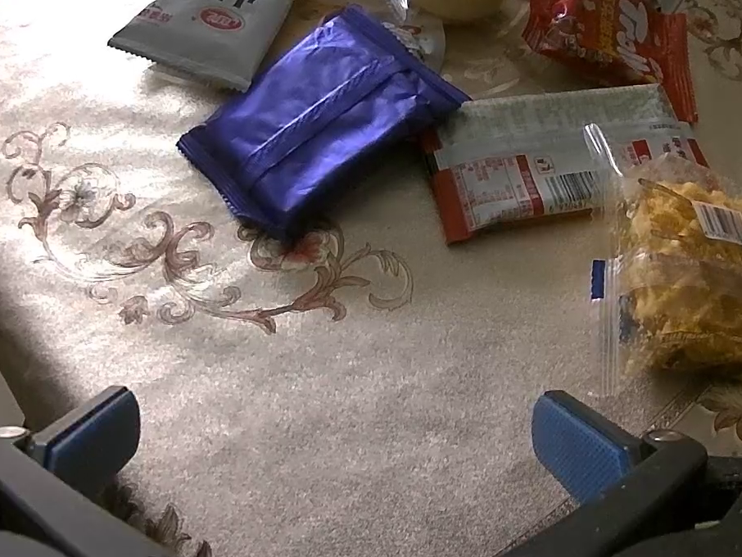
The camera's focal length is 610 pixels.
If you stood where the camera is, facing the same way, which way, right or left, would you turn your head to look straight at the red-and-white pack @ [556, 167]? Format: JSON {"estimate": "right"}
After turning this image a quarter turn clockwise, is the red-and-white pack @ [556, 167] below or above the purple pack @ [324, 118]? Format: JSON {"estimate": "below"}
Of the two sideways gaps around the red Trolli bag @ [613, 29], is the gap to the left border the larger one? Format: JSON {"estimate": "yes"}
